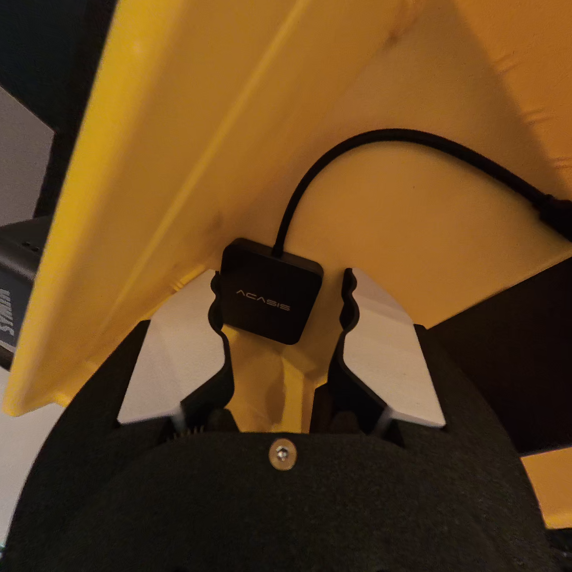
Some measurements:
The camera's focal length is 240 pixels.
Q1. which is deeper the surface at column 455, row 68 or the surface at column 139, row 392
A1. The surface at column 455, row 68.

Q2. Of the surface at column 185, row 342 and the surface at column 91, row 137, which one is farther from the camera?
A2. The surface at column 185, row 342.

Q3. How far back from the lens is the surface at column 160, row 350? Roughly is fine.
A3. Around 8cm.

